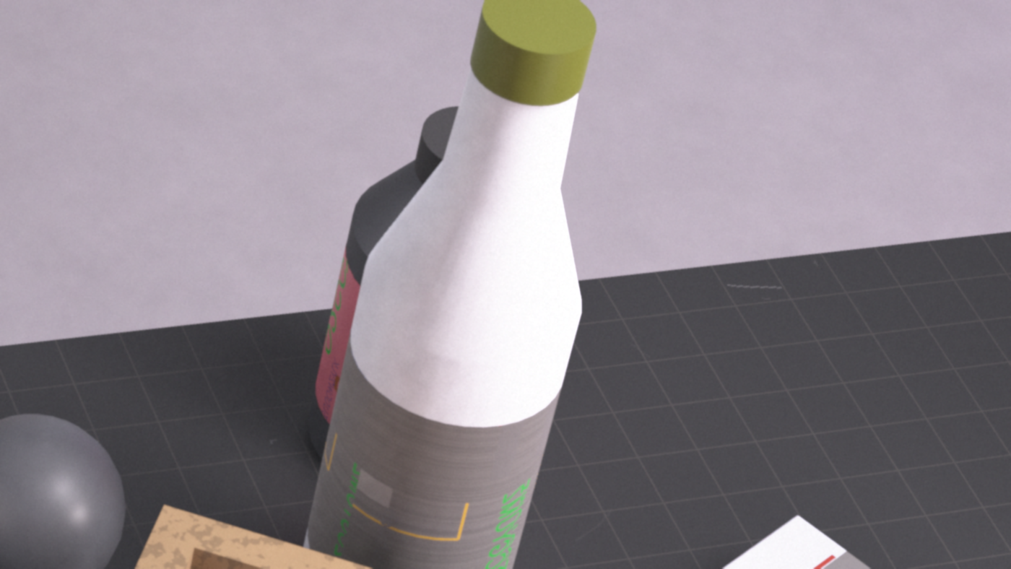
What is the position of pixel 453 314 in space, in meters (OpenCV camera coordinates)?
(-0.014, 0.008, 1.031)

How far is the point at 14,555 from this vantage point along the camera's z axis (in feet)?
3.598

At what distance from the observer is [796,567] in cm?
116.3

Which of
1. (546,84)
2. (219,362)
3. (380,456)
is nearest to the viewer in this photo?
(546,84)

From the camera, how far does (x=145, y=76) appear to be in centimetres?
256.8

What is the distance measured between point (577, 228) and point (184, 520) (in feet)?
4.864

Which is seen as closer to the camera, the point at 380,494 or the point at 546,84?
the point at 546,84

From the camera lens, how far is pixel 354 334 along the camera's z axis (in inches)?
41.82

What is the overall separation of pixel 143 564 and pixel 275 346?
200 mm

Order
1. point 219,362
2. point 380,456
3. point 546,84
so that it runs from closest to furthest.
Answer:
1. point 546,84
2. point 380,456
3. point 219,362

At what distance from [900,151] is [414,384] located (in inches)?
64.97

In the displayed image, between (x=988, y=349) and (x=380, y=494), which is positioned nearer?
(x=380, y=494)

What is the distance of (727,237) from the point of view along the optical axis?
2556mm

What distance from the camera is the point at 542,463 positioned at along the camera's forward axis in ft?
3.995

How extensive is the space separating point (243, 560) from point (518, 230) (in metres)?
0.119

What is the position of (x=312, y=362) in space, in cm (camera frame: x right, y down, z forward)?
(-6.1, 2.5, 123.3)

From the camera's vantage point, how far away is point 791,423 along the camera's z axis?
1255 mm

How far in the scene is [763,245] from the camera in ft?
8.388

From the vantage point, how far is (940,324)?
1.308 meters

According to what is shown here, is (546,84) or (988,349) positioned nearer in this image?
(546,84)

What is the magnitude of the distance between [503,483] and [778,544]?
13.0 centimetres

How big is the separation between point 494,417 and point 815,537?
162 mm

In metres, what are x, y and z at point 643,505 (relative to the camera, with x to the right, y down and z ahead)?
(0.043, 0.069, 1.212)
